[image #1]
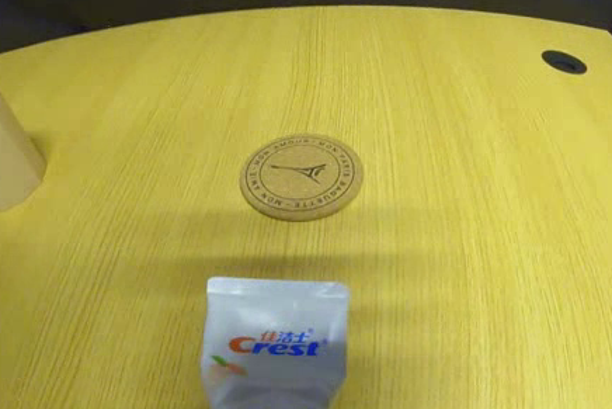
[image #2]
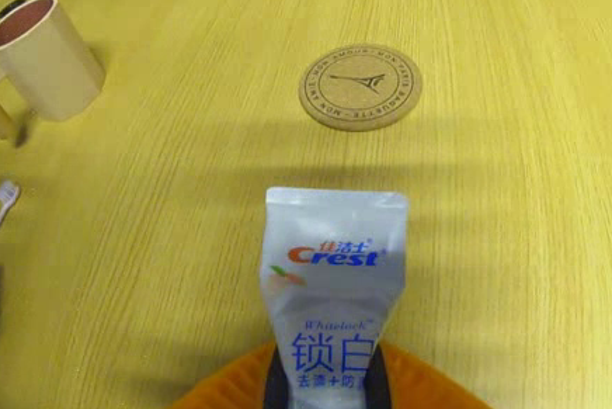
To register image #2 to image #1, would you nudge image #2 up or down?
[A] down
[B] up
A
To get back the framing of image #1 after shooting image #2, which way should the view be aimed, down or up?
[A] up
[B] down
A
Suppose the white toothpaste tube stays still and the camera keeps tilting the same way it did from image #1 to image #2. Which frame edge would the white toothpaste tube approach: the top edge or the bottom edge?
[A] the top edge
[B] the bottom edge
A
